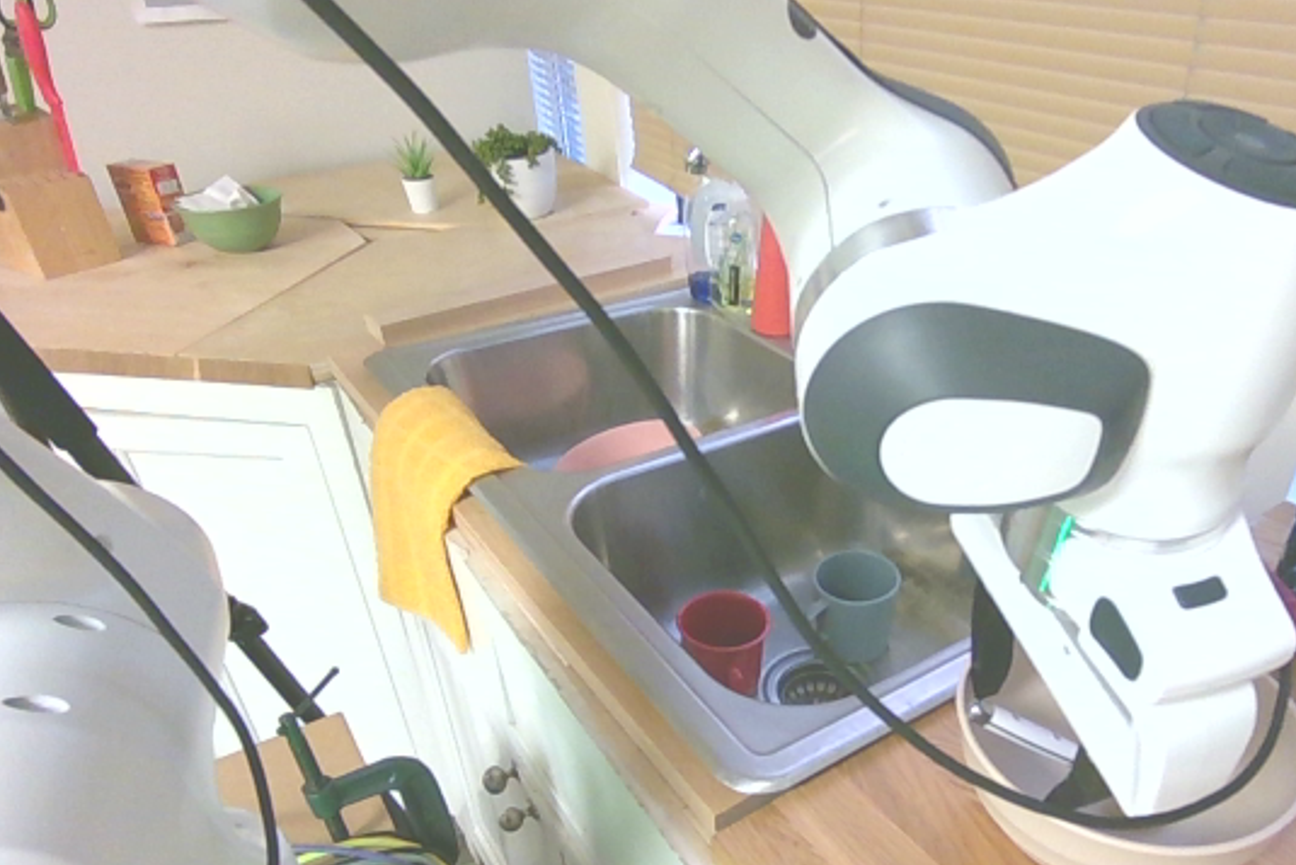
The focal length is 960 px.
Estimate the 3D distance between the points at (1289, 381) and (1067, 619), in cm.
14.8
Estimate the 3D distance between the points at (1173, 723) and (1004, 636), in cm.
16.6
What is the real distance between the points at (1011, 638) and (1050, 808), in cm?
9.3
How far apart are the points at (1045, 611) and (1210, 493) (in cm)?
11.2
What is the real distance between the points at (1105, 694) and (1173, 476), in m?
0.110
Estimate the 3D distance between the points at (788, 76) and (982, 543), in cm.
24.6
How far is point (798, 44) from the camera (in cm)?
33.5
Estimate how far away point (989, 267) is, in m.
0.292
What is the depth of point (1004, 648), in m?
0.536
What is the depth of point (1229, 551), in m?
0.371
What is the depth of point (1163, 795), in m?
0.386
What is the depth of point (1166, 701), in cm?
36.5
